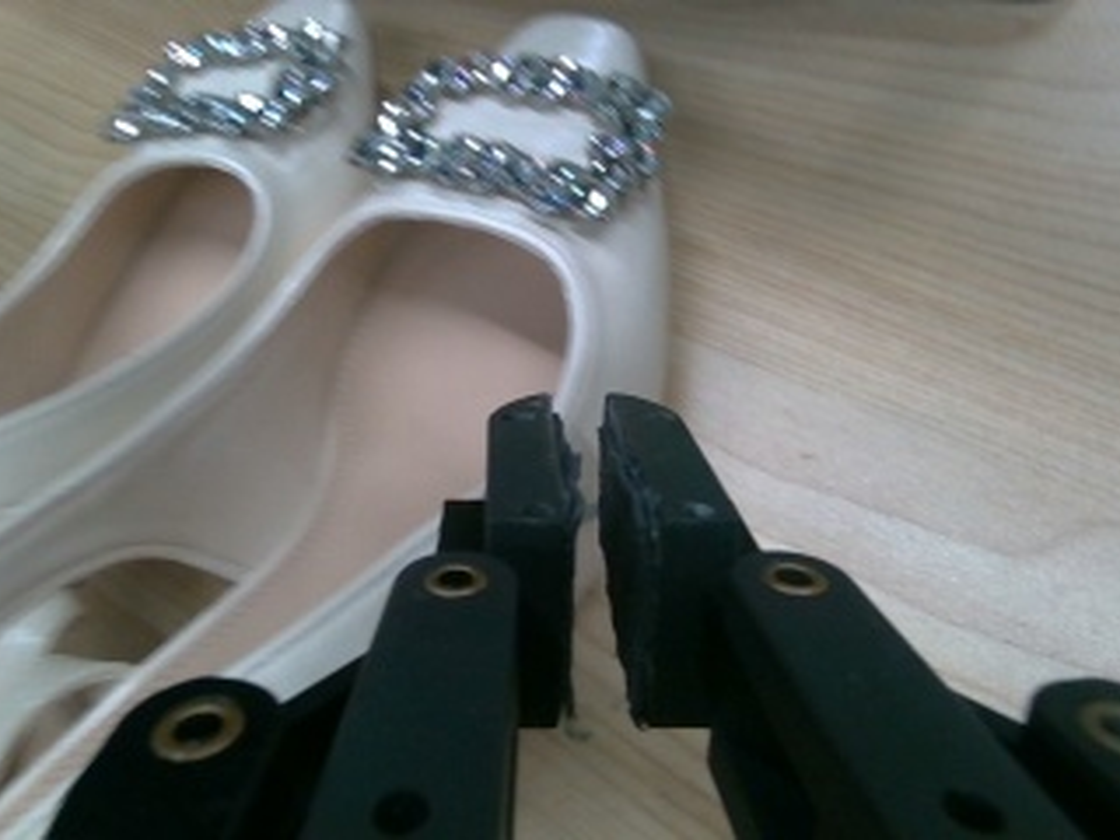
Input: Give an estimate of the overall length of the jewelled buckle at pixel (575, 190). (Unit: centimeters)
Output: 5 centimeters
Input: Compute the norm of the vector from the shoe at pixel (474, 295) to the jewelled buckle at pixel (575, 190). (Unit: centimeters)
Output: 6 centimeters
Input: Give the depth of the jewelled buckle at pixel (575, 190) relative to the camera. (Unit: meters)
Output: 0.13 meters
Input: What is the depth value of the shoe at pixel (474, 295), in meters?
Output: 0.18 meters
